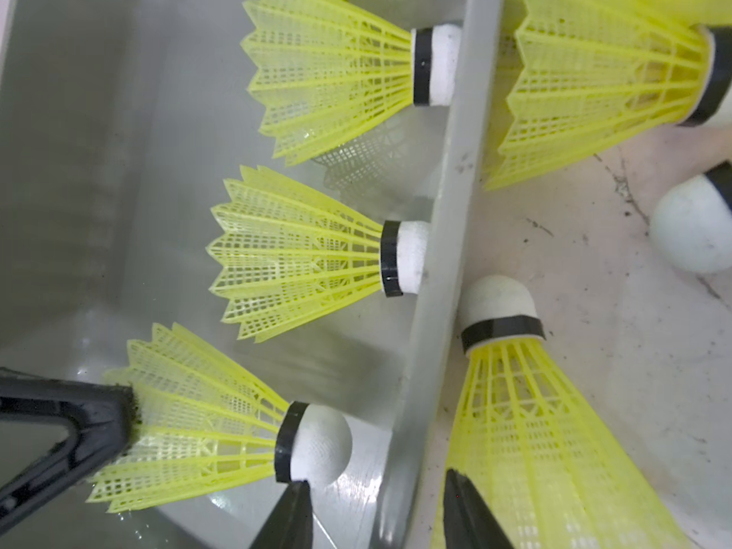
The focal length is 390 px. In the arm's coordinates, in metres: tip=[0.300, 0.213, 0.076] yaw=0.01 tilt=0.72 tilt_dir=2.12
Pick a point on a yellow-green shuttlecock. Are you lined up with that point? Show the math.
Yellow-green shuttlecock: at (220, 435)
Spot straight below the gripper: (375, 500)
Error right in the picture ~ -0.058 m
Error up in the picture ~ 0.008 m
Picture right, in the arm's axes = (cos(yaw), sin(yaw)) = (cos(0.01), sin(0.01)) = (1.000, 0.010)
Picture up, in the arm's axes = (-sin(yaw), cos(yaw)) = (-0.010, 1.000)
Move = error right * picture right + error up * picture up = -0.058 * (1.000, 0.010) + 0.008 * (-0.010, 1.000) = (-0.058, 0.007) m
Goal = tip + move = (0.300, 0.213) + (-0.058, 0.007) = (0.242, 0.220) m
Distance to move = sqrt((-0.058)**2 + 0.007**2) = 0.058 m
Lined up (within 0.02 m)? 0.058 >= 0.02, so no
